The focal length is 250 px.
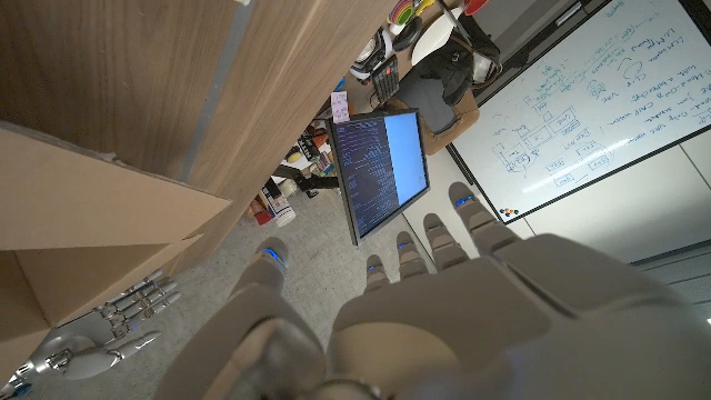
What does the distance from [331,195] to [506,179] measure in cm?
129.7

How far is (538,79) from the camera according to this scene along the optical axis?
1.540m

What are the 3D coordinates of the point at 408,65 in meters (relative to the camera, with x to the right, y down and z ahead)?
(0.235, -0.616, 1.120)

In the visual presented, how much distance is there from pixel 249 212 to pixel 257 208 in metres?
0.049

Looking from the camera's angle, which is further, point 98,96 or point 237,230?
point 237,230

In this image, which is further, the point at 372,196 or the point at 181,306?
the point at 181,306

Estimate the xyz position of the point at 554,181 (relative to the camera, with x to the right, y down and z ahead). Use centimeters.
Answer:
(133.1, -18.9, 165.3)

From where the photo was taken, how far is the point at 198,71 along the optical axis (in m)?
0.316

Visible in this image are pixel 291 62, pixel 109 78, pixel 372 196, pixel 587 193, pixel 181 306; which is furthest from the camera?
pixel 587 193

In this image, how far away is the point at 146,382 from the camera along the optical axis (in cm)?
83.4

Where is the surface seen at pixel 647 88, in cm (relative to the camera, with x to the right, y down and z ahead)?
(156.0, -61.2, 132.3)

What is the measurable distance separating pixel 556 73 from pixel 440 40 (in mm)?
957

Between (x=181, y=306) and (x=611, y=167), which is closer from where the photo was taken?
(x=181, y=306)

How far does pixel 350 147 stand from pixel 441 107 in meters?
1.170

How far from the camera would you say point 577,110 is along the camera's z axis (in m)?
1.489

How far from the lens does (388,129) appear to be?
971 mm

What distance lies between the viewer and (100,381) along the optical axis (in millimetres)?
774

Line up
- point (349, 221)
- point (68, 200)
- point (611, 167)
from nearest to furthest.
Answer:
point (68, 200), point (349, 221), point (611, 167)

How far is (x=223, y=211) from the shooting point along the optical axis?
75.9cm

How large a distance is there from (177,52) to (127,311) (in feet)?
1.499

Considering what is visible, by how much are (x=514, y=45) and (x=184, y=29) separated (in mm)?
2105

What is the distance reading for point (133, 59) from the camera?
0.853ft

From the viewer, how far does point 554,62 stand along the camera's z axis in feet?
4.851
